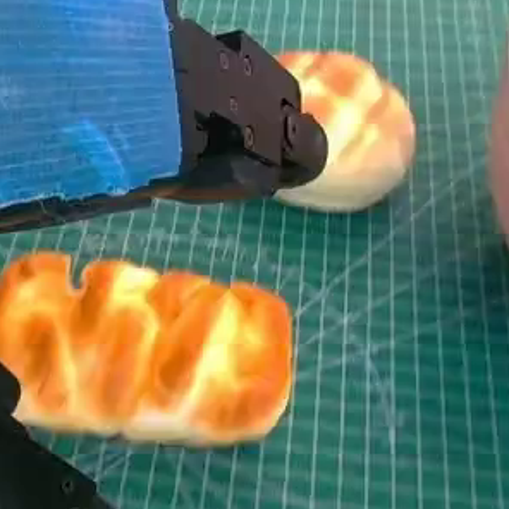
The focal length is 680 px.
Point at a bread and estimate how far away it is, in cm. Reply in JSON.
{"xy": [141, 356], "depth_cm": 21.8}
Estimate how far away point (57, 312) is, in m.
0.23
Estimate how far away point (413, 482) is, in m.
0.24
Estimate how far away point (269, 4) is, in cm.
38.2
